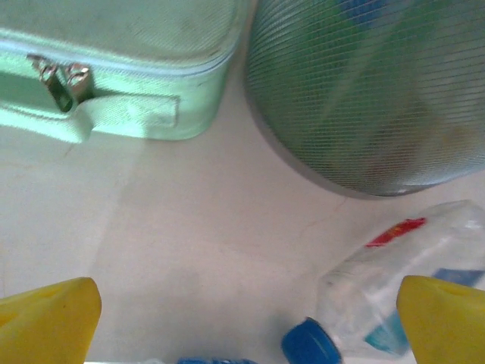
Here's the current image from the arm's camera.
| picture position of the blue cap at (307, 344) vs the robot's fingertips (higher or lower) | Lower. |
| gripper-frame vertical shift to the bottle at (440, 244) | Down: 4.6 cm. |
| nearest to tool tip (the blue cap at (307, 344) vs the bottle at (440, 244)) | The blue cap. |
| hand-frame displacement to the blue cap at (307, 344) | Right: 3.4 cm, down: 8.1 cm, forward: 4.0 cm. |
